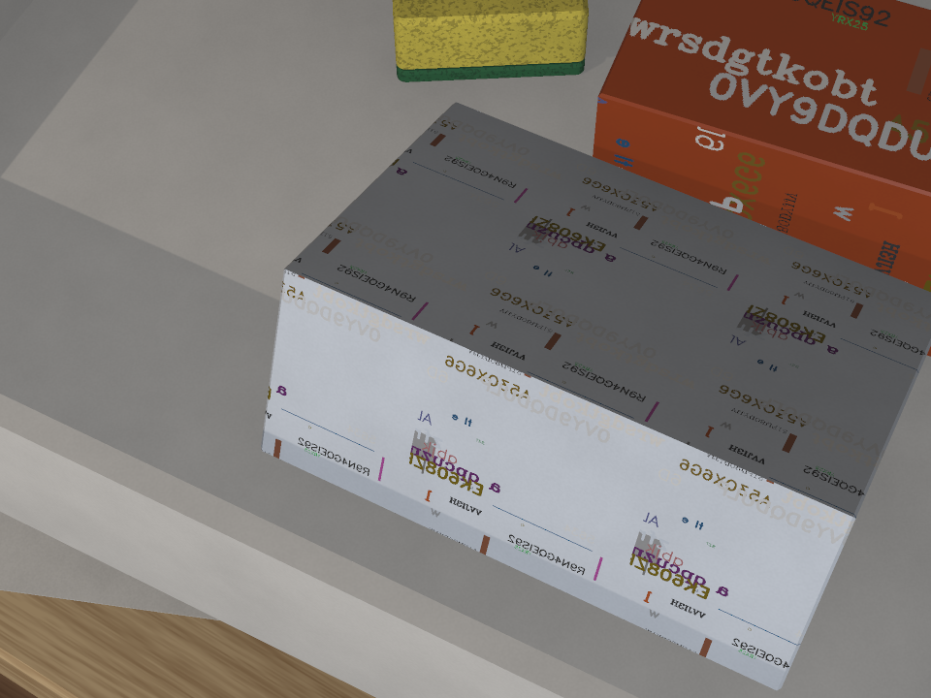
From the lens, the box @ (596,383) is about 44 cm away.
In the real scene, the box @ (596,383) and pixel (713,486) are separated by 4 cm, point to point.
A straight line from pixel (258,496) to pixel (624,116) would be 16 cm long.
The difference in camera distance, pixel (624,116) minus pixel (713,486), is 8 cm.
